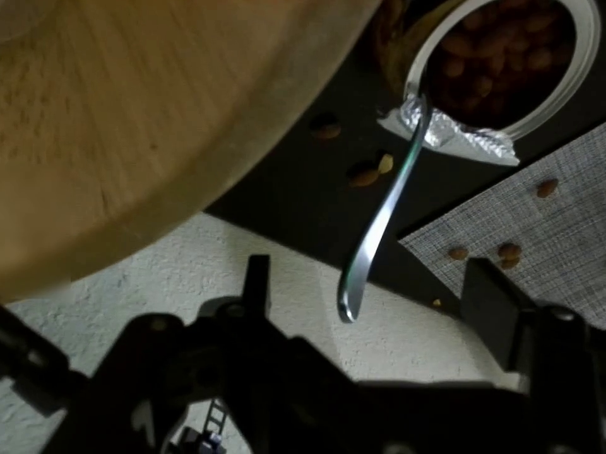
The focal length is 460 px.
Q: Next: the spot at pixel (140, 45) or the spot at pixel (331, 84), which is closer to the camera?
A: It's the spot at pixel (140, 45).
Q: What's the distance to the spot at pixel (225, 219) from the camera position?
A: Its depth is about 34.2 cm.
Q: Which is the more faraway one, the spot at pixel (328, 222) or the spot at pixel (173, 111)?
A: The more distant is the spot at pixel (328, 222).
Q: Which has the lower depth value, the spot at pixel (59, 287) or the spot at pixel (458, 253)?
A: Looks like the spot at pixel (59, 287).
